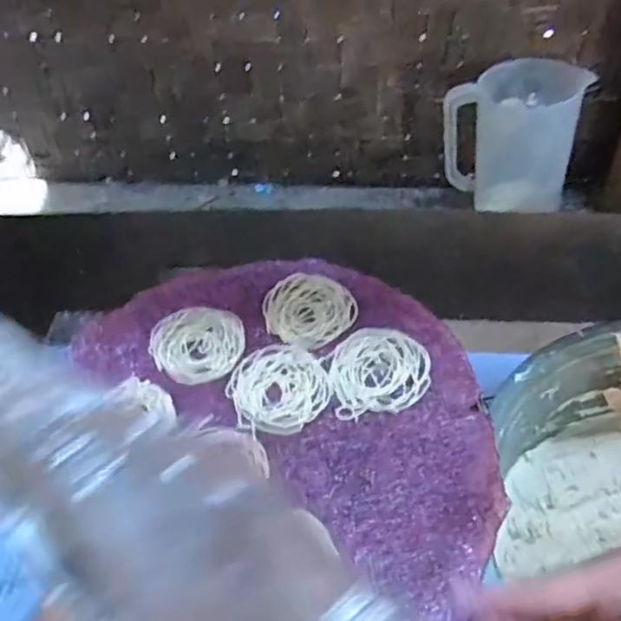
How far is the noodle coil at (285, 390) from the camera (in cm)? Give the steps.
Edges: (225, 391), (332, 391)
Physical size: about 8.8 cm
Size in pixels = 332 - 225 = 107 px
Focal length: about 600 px
Distance = focal length * physical size / size in pixels = 600 * 8.8 / 107 = 49.3 cm
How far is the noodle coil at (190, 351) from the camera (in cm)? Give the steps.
Edges: (148, 347), (245, 347)
Physical size: about 8.4 cm
Size in pixels = 245 - 148 = 97 px
Distance = focal length * physical size / size in pixels = 600 * 8.4 / 97 = 52.0 cm
